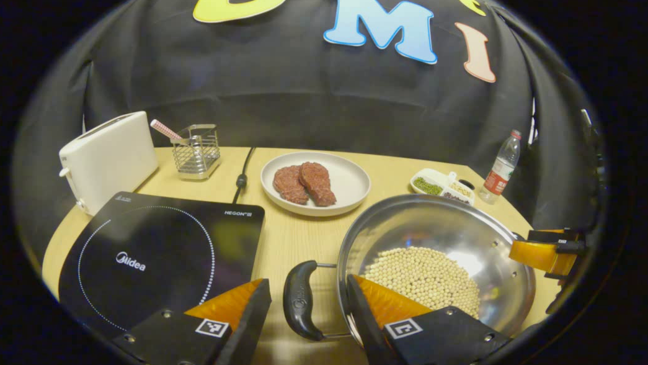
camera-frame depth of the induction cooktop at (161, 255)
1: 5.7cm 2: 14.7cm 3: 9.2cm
2
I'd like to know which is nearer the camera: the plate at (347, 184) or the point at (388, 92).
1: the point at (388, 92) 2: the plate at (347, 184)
2
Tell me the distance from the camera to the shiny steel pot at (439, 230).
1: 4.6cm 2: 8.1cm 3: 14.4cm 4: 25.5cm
4
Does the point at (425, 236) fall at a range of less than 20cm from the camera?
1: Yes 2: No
2
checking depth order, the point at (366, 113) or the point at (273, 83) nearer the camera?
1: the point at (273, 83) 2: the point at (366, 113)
1
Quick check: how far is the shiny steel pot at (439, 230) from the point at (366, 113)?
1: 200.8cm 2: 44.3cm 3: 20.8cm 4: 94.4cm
2
